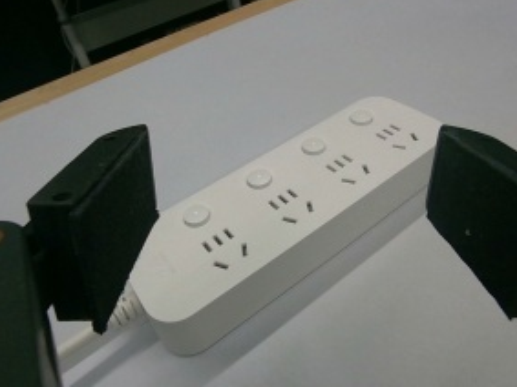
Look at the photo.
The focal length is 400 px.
How broad is the power strip in cm? Return JSON.
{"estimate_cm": 7.3}

What distance separates the power strip from the camera in cm? Return JSON.
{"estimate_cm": 21.7}

